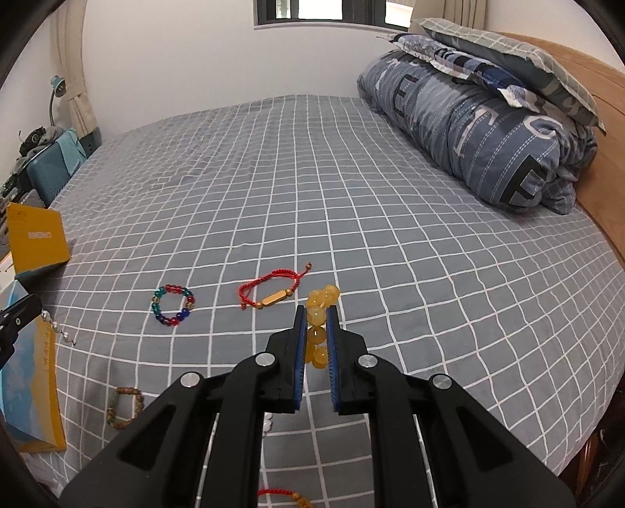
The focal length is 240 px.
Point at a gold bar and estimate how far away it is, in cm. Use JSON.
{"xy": [281, 295], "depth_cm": 26.8}
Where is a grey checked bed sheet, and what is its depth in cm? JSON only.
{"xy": [205, 201], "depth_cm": 43.8}
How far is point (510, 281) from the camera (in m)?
0.266
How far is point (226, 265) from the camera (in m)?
0.309
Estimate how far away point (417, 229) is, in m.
0.357
